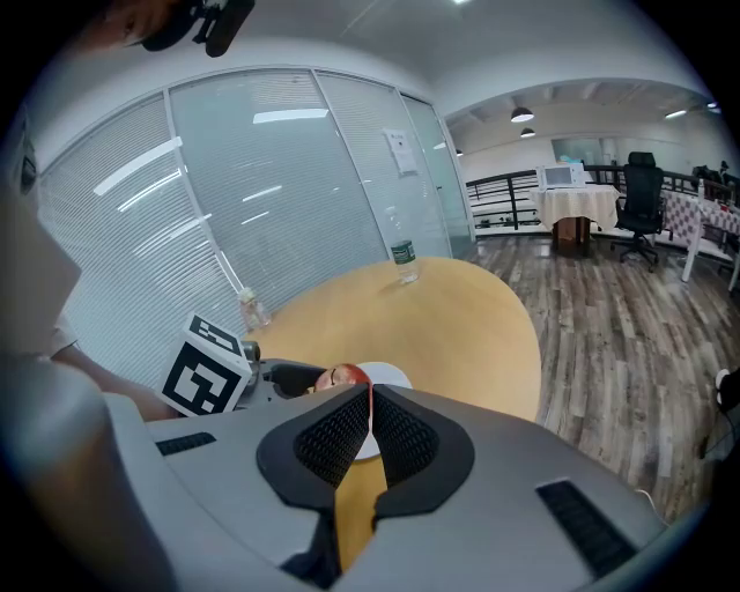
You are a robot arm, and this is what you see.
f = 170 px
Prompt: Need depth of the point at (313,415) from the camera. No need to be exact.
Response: 6 cm

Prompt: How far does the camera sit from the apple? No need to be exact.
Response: 20 cm

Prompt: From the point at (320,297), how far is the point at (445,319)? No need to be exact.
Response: 55 cm

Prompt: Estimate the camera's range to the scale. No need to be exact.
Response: Not in view

